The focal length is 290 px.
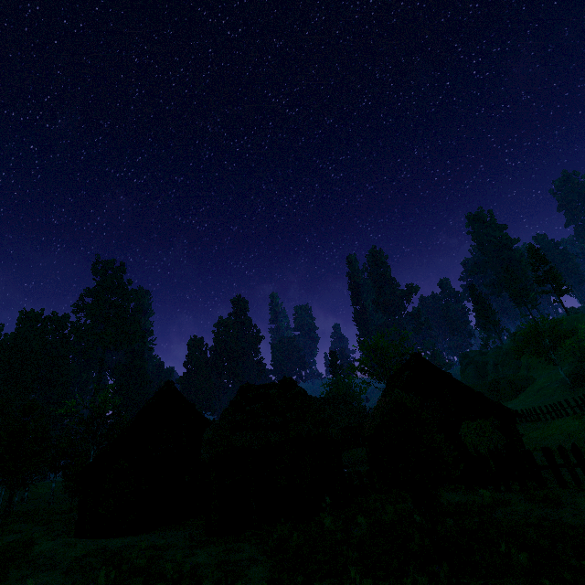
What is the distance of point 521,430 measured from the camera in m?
27.5

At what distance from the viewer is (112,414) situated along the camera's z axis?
42375mm

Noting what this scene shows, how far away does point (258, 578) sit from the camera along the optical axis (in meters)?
7.25

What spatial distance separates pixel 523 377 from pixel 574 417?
33.1 meters

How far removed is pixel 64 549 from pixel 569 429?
3351 centimetres

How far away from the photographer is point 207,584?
711 cm

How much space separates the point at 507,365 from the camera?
200ft

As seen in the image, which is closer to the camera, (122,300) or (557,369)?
(557,369)

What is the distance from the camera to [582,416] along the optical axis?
23.9m

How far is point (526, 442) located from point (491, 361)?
45.5 m

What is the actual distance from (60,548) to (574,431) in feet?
109

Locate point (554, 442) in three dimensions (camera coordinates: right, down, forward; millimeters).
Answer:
(21166, 12153, 23641)

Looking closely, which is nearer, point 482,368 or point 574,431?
point 574,431

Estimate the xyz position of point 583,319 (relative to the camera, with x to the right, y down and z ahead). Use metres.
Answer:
(51.45, 4.76, 51.69)

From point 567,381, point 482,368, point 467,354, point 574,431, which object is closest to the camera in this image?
point 574,431

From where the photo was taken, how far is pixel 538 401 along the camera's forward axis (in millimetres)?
40750

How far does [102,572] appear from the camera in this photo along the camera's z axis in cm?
762

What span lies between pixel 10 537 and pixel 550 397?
188 ft

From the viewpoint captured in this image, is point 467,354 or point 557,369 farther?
point 467,354

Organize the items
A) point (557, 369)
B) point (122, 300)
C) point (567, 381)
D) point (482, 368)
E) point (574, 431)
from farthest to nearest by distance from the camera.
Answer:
point (122, 300) → point (482, 368) → point (557, 369) → point (567, 381) → point (574, 431)

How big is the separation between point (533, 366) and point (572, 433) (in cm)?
4050

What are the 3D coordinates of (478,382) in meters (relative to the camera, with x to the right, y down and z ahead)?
(37.84, 18.31, 59.50)

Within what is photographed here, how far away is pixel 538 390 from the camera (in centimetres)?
4547
